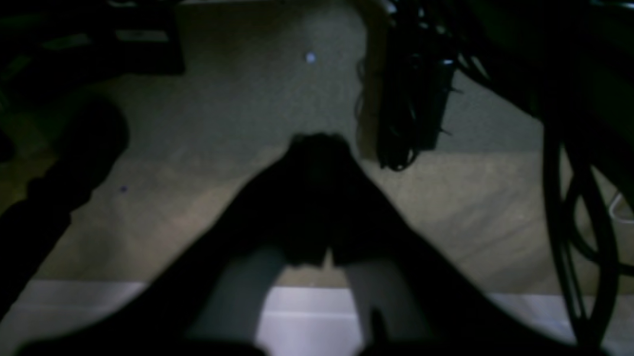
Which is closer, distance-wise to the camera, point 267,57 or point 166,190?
point 267,57

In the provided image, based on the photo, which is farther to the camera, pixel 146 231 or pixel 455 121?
pixel 146 231

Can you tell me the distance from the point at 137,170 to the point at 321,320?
2.154 feet

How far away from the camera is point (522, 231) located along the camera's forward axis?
912 mm

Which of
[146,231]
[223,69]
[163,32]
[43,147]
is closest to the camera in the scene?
[163,32]

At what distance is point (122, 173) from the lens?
84.5 centimetres

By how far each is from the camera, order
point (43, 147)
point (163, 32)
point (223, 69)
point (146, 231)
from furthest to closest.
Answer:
point (146, 231), point (43, 147), point (223, 69), point (163, 32)

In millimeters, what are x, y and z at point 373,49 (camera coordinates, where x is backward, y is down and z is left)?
(-635, -255, -112)

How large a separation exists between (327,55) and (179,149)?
430mm

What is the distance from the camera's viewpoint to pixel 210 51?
0.645 metres

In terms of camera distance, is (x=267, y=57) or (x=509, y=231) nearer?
(x=267, y=57)

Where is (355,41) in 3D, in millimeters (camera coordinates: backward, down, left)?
(-628, -270, -76)

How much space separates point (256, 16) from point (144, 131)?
0.395m

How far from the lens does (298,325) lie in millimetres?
934

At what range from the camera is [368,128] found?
2.419 feet

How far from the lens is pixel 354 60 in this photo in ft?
2.134

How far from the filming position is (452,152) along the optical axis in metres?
0.770

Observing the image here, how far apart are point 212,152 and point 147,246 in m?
0.461

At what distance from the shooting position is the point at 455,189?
836mm

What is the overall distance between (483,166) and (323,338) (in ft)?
2.120

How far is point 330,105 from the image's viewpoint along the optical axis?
2.331 ft

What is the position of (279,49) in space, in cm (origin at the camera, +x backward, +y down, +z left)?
(-64.2, -25.9, 7.6)

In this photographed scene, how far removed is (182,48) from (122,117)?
24.3 centimetres
